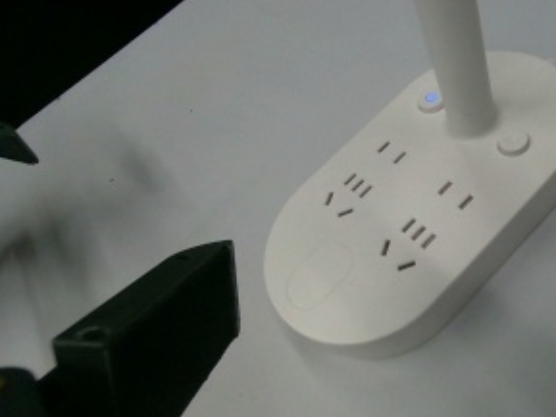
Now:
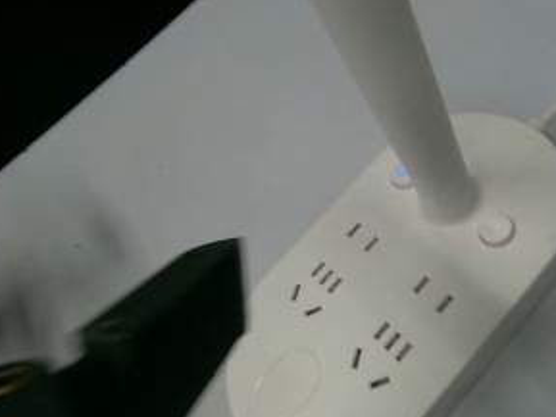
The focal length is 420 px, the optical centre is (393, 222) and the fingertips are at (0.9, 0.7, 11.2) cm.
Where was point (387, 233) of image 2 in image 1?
[414, 148]
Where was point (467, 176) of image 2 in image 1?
[491, 99]
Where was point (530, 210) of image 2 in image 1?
[544, 126]
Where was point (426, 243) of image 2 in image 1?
[449, 154]
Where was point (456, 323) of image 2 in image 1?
[476, 217]
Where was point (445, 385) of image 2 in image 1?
[465, 265]
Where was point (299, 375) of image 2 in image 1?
[332, 263]
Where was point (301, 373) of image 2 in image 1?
[334, 262]
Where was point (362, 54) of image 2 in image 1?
out of view
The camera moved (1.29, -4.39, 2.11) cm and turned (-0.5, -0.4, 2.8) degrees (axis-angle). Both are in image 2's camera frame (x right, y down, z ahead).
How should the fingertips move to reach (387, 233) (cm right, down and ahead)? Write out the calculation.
Match in image 1: (414, 148)
Lens distortion: small
Without the rotation = (414, 148) rotated by (0.5, 0.4, -2.8) degrees = (413, 143)
Disparity in y = 143 - 233 = -90 px
Pixels from centre = 143 - 222 = -79 px
Depth = (focal length * move down - pixels from centre * move ahead) / disparity = (420 * (-4.39) - (-79) * 2.11) / (-90) = (-1843.8 - (-166.69)) / (-90) = -1677.11 / (-90) = 18.6 cm
Right of the camera = (x - centre x) * depth / focal length = (387 - 393) * 18.6 / 420 = -0.3 cm
Down from the camera = (y - centre y) * depth / focal length = (233 - 222) * 18.6 / 420 = 0.5 cm
Offset = (right, down, depth) - fingertips = (-0.3, 0.5, 18.6) - (0.9, 0.7, 11.2) = (-1.2, -0.2, 7.4) cm
Would the fingertips close on that exact spot? no
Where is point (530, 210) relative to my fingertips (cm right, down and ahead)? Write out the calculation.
Match in image 1: (544, 126)
Lens distortion: small
Without the rotation = (544, 126) rotated by (0.5, 0.4, -2.8) degrees = (543, 115)
Disparity in y = 115 - 210 = -95 px
Pixels from centre = 115 - 222 = -107 px
Depth = (focal length * move down - pixels from centre * move ahead) / disparity = (420 * (-4.39) - (-107) * 2.11) / (-95) = (-1843.8 - (-225.77)) / (-95) = -1618.03 / (-95) = 17.0 cm
Right of the camera = (x - centre x) * depth / focal length = (530 - 393) * 17.0 / 420 = 5.5 cm
Down from the camera = (y - centre y) * depth / focal length = (210 - 222) * 17.0 / 420 = -0.5 cm
Offset = (right, down, depth) - fingertips = (5.5, -0.5, 17.0) - (0.9, 0.7, 11.2) = (4.6, -1.2, 5.8) cm
Would the fingertips close on that exact spot? no
